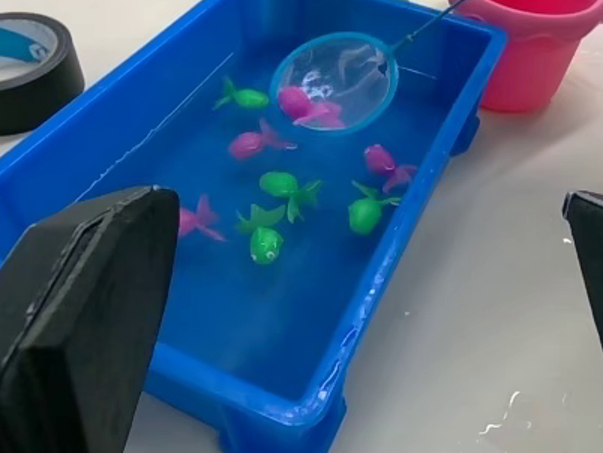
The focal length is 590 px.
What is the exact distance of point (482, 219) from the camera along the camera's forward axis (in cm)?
35.7

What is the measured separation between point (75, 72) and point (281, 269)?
214 mm

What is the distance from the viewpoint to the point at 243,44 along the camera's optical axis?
43.1 cm

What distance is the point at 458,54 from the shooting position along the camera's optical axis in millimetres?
376

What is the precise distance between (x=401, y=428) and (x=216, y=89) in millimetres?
255

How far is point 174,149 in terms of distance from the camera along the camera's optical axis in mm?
374

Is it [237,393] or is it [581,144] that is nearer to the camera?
[237,393]

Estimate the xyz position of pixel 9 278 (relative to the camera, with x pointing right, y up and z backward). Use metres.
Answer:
(-0.032, -0.006, -0.068)

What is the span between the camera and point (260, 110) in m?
0.398

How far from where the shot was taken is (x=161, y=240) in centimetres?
9.4

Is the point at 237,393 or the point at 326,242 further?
the point at 326,242

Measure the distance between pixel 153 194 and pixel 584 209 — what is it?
6.8 cm

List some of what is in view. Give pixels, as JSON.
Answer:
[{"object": "tub", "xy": [179, 311]}]

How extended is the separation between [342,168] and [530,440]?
0.593 feet

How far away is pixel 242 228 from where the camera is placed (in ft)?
1.087

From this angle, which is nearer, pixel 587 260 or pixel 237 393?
pixel 587 260

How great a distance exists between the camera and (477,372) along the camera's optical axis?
0.297 m

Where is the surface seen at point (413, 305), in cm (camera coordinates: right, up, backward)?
(6.0, -4.2, -31.6)
